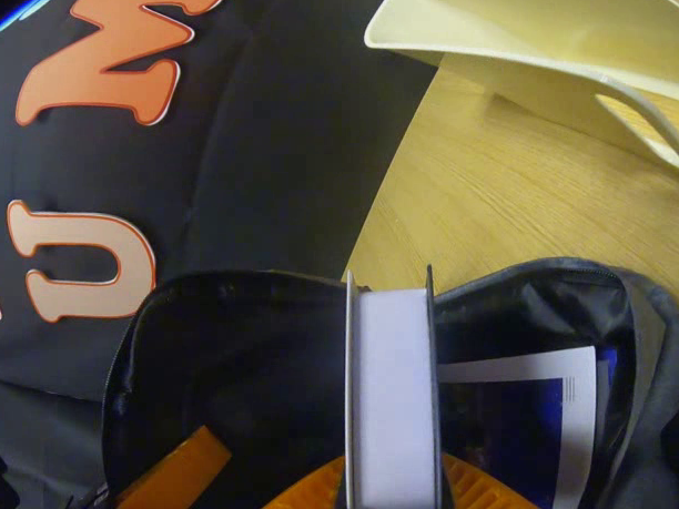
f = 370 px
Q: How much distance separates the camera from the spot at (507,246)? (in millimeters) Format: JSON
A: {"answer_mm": 307}
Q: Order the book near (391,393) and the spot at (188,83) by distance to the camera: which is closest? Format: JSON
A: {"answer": "book near (391,393)"}
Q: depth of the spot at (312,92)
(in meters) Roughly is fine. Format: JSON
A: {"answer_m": 0.50}
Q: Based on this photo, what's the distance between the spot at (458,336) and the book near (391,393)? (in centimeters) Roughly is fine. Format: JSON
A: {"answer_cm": 19}
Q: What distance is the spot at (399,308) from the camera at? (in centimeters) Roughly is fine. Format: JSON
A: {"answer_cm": 14}
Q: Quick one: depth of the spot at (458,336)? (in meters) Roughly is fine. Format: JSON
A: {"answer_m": 0.29}
